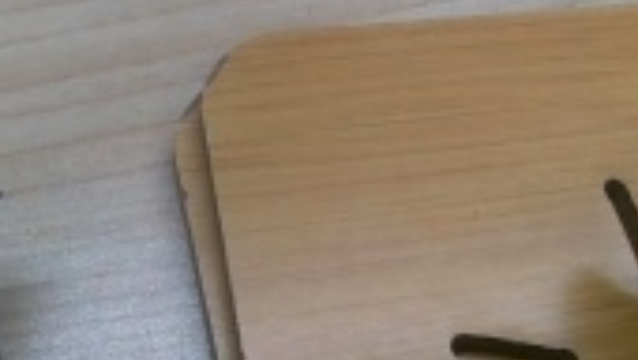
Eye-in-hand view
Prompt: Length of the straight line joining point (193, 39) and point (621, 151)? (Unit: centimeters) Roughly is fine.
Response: 6

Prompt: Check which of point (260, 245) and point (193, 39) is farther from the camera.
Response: point (193, 39)

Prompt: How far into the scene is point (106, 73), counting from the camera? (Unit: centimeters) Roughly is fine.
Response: 12

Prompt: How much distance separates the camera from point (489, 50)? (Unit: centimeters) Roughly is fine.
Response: 12

